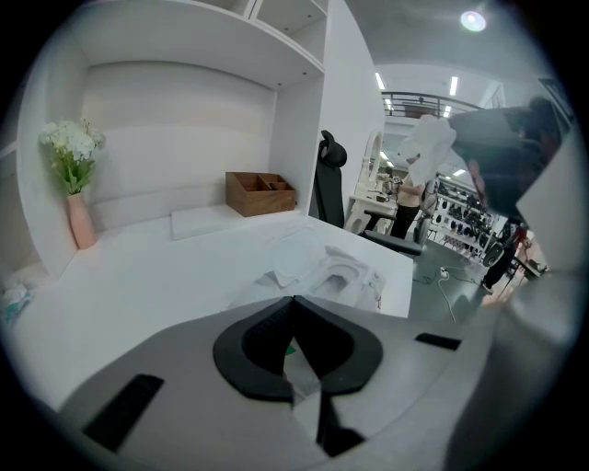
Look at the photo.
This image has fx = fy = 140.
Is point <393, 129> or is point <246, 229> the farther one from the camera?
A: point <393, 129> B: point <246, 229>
A
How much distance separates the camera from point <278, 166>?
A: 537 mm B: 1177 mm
A
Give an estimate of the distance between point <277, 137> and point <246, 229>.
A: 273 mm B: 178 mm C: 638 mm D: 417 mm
D
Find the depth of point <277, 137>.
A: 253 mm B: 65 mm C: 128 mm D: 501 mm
D
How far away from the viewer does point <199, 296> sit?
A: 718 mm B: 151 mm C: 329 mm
B
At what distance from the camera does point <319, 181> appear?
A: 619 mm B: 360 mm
A
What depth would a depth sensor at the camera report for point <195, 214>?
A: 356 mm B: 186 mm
A
